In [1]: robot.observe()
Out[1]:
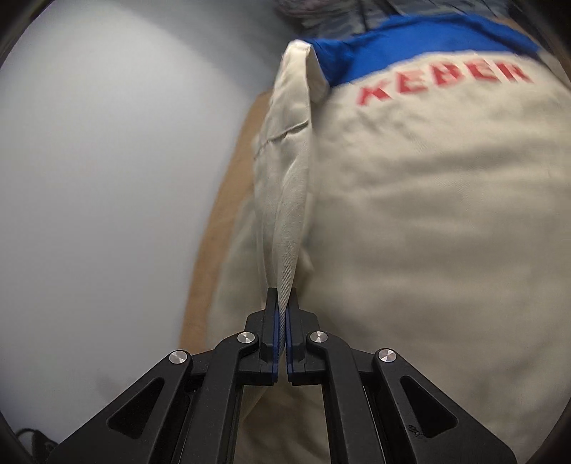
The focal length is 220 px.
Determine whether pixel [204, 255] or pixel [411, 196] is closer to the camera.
pixel [411, 196]
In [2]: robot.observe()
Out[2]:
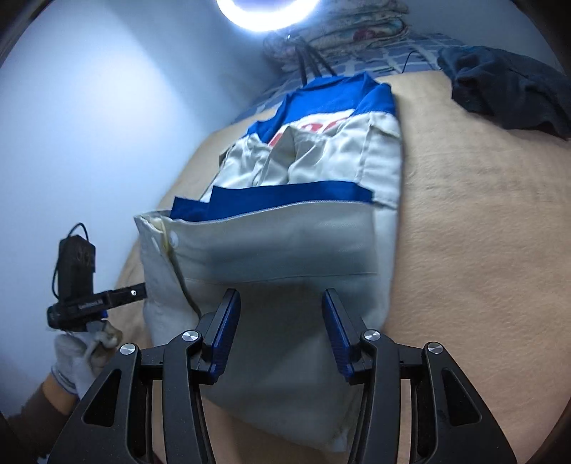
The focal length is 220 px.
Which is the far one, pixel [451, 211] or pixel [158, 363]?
pixel [451, 211]
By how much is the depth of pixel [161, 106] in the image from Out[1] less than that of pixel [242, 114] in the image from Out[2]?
15.2 in
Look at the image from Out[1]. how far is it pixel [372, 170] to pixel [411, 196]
approx. 1.8 in
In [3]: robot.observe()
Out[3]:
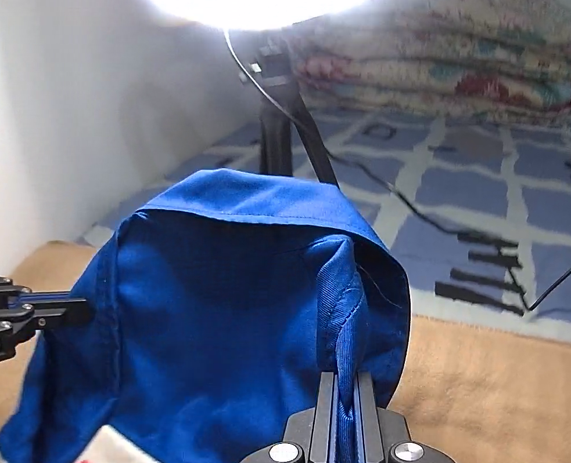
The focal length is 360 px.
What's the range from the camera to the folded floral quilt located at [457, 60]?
approx. 24.9 in
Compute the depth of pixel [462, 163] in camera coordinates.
approx. 19.6 in
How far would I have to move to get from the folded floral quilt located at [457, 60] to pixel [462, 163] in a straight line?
approx. 12.0 in
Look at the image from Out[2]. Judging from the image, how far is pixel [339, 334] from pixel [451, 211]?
approx. 5.6 in
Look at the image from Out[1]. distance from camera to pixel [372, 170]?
approx. 6.9 in
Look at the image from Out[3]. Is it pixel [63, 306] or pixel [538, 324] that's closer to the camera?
pixel [63, 306]
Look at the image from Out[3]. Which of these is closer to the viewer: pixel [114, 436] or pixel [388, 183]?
pixel [114, 436]
